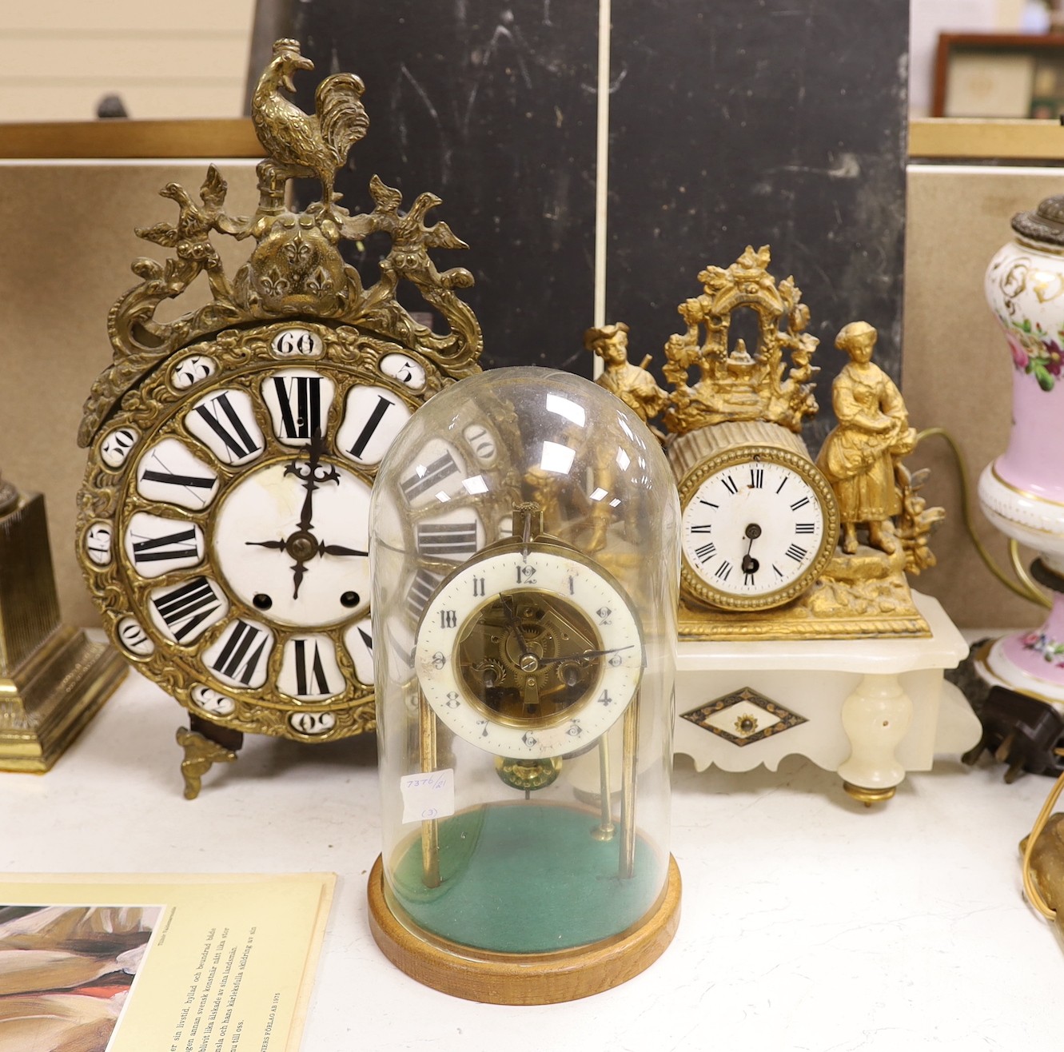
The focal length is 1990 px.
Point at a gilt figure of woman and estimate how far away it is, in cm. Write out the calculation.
Location: (865, 443)
Edge pixels: (861, 321), (874, 547)
Apparent size = sqrt((874 - 861)^2 + (547 - 321)^2) = 226 px
Physical size: about 12.3 cm
Distance = focal length * physical size / apparent size = 1990 * 12.3 / 226 = 108.3 cm
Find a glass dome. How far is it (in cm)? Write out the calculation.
Location: (524, 675)
Edge pixels: (520, 998), (528, 368)
Apparent size = sqrt((528 - 520)^2 + (998 - 368)^2) = 630 px
Physical size: about 30.9 cm
Distance = focal length * physical size / apparent size = 1990 * 30.9 / 630 = 97.6 cm
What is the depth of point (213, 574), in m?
1.087
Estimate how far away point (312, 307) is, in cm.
105.0
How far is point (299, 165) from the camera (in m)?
1.040
